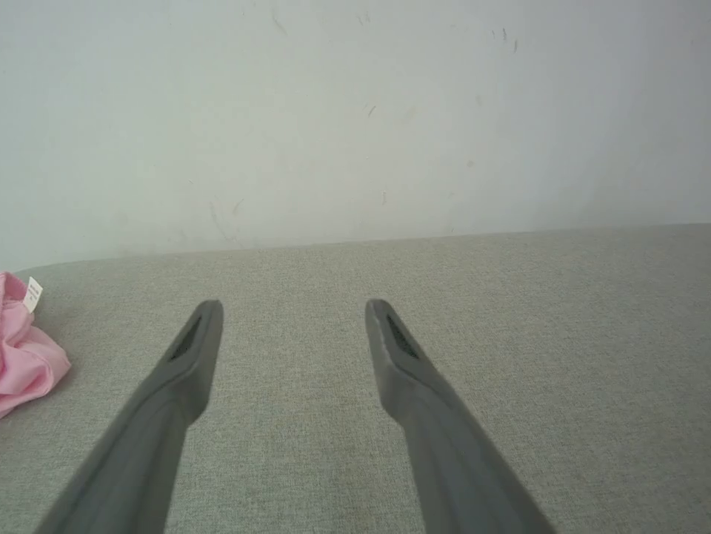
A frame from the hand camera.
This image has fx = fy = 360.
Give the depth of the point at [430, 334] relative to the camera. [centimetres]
30.0cm.
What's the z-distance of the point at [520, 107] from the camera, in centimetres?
53.1cm.
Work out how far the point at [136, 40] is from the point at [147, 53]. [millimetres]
18mm.
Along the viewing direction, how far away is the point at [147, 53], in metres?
0.409m.
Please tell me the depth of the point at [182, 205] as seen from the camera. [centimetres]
53.0cm.
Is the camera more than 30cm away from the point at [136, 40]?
Yes.
